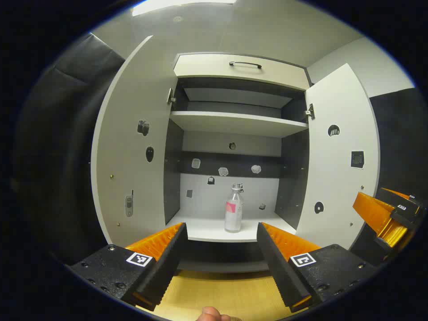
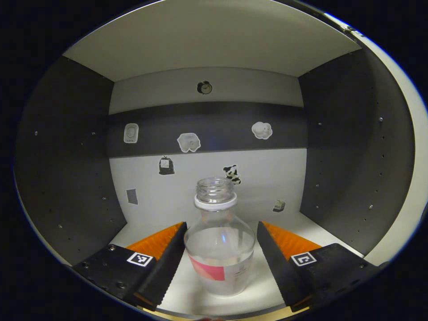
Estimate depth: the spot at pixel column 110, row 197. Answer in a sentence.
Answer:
Measured from the camera, the spot at pixel column 110, row 197 is 0.259 metres away.
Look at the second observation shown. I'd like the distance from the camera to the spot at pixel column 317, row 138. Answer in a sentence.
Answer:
Along the camera's viewing axis, the spot at pixel column 317, row 138 is 0.257 metres out.
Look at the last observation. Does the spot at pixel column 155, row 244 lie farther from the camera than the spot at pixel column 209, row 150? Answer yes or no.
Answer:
no
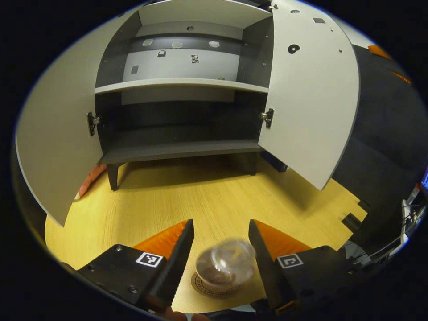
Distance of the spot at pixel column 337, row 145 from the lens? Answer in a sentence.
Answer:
The z-distance from the camera to the spot at pixel column 337, row 145 is 0.179 metres.
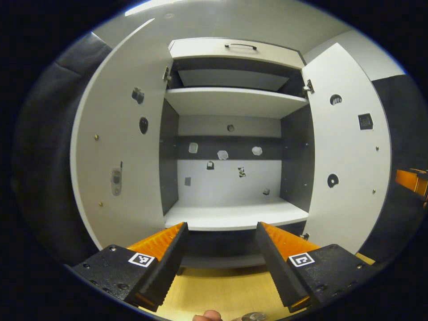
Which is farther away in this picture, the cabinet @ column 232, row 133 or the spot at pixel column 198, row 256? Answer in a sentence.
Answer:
Of the cabinet @ column 232, row 133 and the spot at pixel column 198, row 256, the more distant from the viewpoint is the cabinet @ column 232, row 133.
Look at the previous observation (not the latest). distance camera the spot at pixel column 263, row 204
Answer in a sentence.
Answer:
In camera coordinates, the spot at pixel column 263, row 204 has a depth of 0.369 metres.
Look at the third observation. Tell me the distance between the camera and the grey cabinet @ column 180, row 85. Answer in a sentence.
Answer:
The grey cabinet @ column 180, row 85 appears at a camera distance of 0.295 metres.
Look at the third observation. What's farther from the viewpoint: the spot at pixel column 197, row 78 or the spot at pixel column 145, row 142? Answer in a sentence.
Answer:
Of the pair the spot at pixel column 197, row 78 and the spot at pixel column 145, row 142, the one farther out is the spot at pixel column 145, row 142.
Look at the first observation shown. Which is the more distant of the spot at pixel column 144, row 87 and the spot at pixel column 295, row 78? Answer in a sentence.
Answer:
Comparing how far the spot at pixel column 144, row 87 and the spot at pixel column 295, row 78 are from the camera, the farther is the spot at pixel column 295, row 78.
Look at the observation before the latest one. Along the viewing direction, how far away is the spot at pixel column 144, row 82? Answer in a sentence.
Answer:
Looking through the camera, the spot at pixel column 144, row 82 is about 0.250 metres away.
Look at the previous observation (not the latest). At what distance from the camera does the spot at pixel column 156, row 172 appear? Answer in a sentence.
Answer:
The spot at pixel column 156, row 172 lies at roughly 0.480 metres from the camera.
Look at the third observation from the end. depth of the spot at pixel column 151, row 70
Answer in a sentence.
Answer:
The spot at pixel column 151, row 70 lies at roughly 0.249 metres from the camera.
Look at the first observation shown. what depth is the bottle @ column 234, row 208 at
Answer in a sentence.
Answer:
The bottle @ column 234, row 208 appears at a camera distance of 0.435 metres.
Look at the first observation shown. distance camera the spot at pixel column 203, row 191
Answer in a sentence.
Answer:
The distance from the camera to the spot at pixel column 203, row 191 is 0.664 metres.
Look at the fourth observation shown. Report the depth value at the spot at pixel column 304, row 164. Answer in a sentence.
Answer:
The depth at the spot at pixel column 304, row 164 is 0.425 metres.
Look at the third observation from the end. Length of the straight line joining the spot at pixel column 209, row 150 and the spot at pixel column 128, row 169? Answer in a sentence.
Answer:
The actual distance between the spot at pixel column 209, row 150 and the spot at pixel column 128, row 169 is close to 0.193 metres.
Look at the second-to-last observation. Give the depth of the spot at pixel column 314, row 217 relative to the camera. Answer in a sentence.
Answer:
Relative to the camera, the spot at pixel column 314, row 217 sits at a depth of 0.308 metres.
